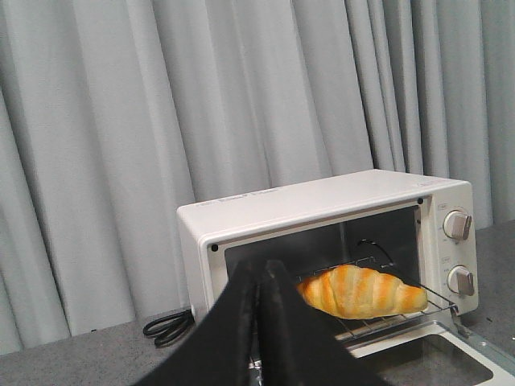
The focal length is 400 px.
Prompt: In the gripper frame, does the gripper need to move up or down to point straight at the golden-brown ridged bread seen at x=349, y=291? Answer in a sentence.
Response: In the gripper's frame, pointing straight at the golden-brown ridged bread seen at x=349, y=291 requires the gripper to move down.

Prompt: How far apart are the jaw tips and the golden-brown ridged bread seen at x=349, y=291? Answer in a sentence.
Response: Distance from the claw tips to the golden-brown ridged bread seen at x=349, y=291 is estimated at 0.367 m.

